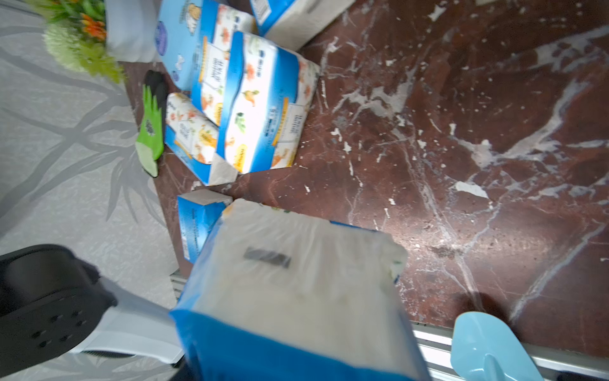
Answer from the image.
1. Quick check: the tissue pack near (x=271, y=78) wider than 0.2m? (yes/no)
No.
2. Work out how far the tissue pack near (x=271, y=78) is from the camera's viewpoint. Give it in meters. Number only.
0.216
